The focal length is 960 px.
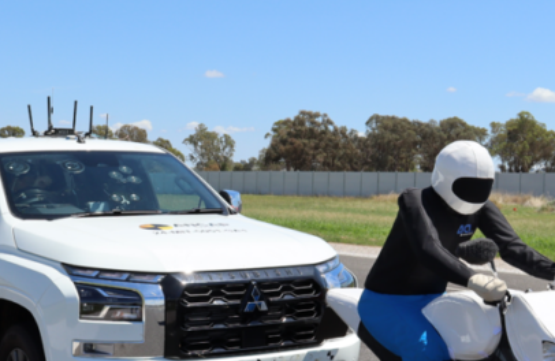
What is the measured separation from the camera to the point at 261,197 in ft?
214

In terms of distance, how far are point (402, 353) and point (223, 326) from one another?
96 cm

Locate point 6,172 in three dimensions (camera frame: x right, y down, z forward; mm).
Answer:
(-1801, -53, 6276)

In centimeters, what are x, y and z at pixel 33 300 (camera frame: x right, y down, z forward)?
(-133, 65, 511)

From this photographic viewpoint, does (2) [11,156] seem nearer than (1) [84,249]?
No

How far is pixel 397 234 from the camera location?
4.81 m

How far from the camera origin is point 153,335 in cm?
483

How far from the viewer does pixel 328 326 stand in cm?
542

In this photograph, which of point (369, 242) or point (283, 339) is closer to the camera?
point (283, 339)

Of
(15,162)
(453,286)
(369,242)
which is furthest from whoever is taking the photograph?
(369,242)

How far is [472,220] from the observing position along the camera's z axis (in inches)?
191

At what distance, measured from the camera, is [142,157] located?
6999 mm

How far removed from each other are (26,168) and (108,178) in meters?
0.57

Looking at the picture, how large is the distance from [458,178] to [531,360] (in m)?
0.99

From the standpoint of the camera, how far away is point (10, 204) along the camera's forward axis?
236 inches

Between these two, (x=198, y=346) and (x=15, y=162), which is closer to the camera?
(x=198, y=346)

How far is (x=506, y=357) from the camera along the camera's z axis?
4137 mm

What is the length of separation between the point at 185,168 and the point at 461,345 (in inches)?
133

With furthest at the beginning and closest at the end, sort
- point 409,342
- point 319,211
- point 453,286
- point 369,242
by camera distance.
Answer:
1. point 319,211
2. point 369,242
3. point 453,286
4. point 409,342

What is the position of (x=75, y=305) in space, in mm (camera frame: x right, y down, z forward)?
(-1037, 642, 4842)

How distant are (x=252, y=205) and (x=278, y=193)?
2509 cm

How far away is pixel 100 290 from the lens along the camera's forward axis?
4884 millimetres

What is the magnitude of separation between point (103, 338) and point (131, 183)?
200 centimetres
